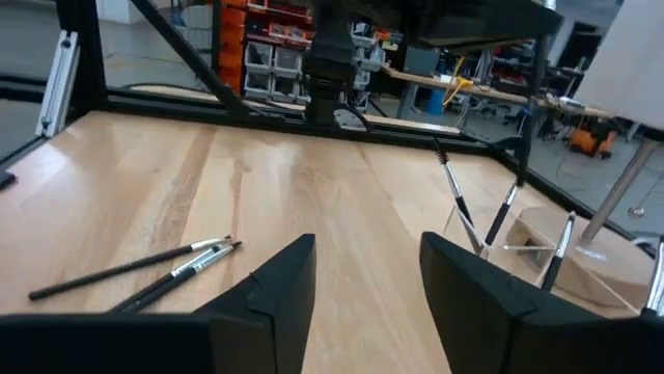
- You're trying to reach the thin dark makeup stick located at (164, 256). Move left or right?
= left
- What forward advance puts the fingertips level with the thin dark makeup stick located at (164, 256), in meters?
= 0.138
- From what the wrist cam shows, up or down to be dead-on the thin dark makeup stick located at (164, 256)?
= down
